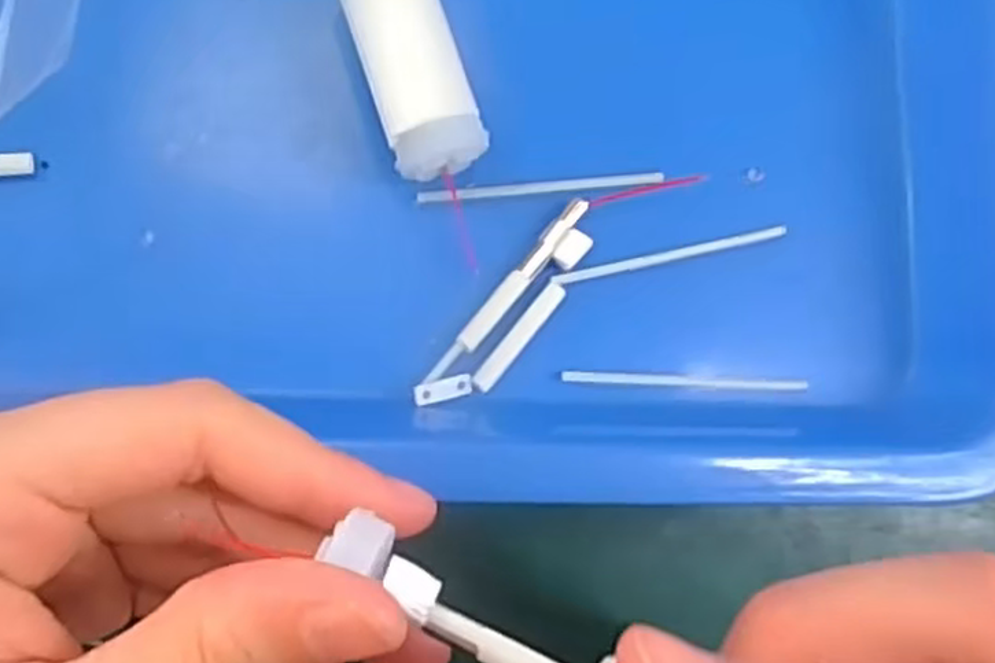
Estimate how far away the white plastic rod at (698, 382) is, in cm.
22.6
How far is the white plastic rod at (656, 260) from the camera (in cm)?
22.9
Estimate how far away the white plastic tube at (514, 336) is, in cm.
22.1
